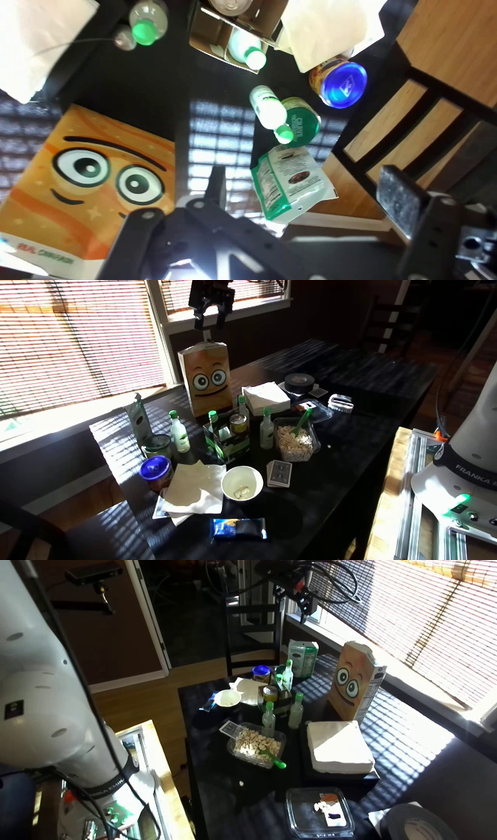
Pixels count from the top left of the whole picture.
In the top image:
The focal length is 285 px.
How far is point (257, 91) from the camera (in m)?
0.544
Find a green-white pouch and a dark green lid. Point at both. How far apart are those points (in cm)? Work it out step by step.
Green-white pouch: pixel (291, 183), depth ≈ 53.4 cm
Dark green lid: pixel (304, 124), depth ≈ 55.6 cm
Offset in the image plane ≈ 11.5 cm
Depth offset = 55.6 - 53.4 = 2.2 cm
Straight-line distance = √(offset in the image plane² + depth offset²) = √(11.5² + 2.2²) = 11.7 cm
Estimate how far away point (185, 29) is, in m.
0.483
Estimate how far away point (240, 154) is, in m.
0.647
